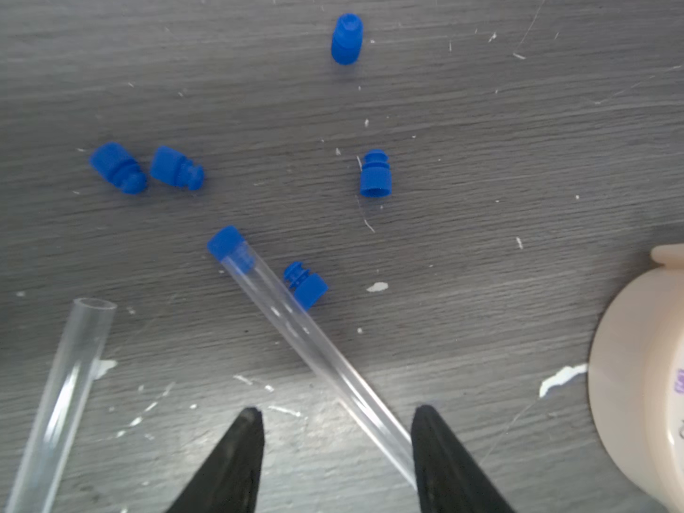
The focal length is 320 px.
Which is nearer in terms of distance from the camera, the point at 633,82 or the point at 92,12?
the point at 92,12

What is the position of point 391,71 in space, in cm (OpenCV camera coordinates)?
(2.6, -9.3, 16.8)

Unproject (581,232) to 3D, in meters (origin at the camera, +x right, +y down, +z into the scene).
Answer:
(0.133, -0.013, 0.181)

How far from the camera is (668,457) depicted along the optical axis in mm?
148

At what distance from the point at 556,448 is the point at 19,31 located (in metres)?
0.336

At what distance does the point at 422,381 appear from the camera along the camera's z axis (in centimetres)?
16.7

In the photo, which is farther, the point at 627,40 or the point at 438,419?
the point at 627,40

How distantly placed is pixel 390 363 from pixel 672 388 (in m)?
0.120

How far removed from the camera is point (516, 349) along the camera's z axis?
174mm

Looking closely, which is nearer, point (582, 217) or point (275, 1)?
point (275, 1)

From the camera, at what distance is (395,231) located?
16.6 centimetres

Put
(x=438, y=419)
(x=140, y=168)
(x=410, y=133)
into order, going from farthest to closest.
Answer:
1. (x=410, y=133)
2. (x=140, y=168)
3. (x=438, y=419)

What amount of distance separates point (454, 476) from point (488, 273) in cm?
12.2

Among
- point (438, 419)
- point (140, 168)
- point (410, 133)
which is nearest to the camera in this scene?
point (438, 419)

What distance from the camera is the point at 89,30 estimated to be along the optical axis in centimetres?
14.7

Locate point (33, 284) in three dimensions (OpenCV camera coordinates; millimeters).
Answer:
(-144, 12, 141)

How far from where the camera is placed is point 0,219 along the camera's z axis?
0.458ft

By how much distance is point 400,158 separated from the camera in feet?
0.550

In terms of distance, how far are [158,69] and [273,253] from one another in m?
0.103

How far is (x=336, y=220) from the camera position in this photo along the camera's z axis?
0.532 feet

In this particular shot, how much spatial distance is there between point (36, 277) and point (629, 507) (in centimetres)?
32.4

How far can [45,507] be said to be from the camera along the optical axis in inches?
5.52

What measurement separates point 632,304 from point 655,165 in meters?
0.080
